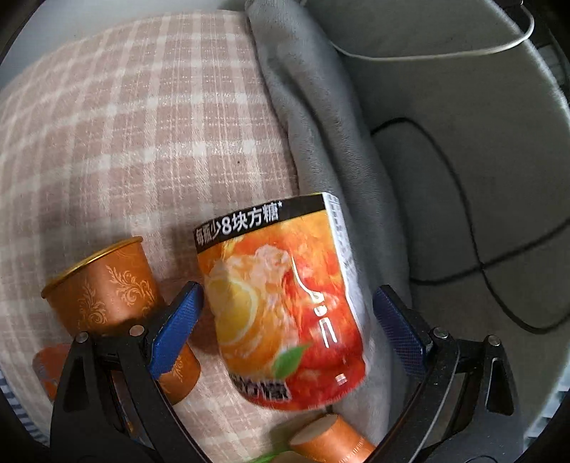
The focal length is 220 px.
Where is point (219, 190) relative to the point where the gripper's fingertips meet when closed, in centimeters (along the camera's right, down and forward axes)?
(-4.7, -6.1, 1.7)

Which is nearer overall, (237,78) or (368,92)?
(368,92)

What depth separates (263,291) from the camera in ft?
0.26

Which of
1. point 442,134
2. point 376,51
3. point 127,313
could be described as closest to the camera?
point 127,313

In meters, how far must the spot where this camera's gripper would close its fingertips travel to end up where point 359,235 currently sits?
0.06

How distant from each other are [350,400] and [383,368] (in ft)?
0.12

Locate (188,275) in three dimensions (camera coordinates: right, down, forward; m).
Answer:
(-0.064, 0.033, 0.133)

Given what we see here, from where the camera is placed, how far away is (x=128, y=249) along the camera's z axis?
0.263ft

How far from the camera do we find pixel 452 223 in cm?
9.9

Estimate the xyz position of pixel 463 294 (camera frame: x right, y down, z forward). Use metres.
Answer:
(0.103, 0.040, 0.092)

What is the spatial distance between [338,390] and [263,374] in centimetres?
3.3

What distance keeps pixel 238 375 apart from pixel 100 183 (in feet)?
0.49

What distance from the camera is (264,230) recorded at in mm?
81

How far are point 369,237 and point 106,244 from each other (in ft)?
0.58

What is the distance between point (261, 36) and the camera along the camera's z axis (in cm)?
15.2

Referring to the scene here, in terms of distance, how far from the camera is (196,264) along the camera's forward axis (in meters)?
0.14

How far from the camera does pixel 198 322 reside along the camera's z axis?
13.0 centimetres

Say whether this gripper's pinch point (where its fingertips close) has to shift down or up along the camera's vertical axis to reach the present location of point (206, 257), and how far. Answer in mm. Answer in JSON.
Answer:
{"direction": "up", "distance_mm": 23}

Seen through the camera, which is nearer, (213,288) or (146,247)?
(213,288)

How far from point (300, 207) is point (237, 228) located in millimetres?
25

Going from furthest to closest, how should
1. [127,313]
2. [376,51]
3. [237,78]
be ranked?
[237,78]
[376,51]
[127,313]

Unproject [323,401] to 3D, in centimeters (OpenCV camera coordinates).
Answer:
(1.6, 7.6, 7.1)

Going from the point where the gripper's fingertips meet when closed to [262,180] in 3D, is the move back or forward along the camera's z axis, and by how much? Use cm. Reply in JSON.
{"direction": "forward", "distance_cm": 3.0}

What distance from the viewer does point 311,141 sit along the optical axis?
0.15m

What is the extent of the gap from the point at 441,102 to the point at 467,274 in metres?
0.10

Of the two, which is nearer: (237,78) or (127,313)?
(127,313)

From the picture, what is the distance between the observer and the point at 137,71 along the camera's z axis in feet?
0.41
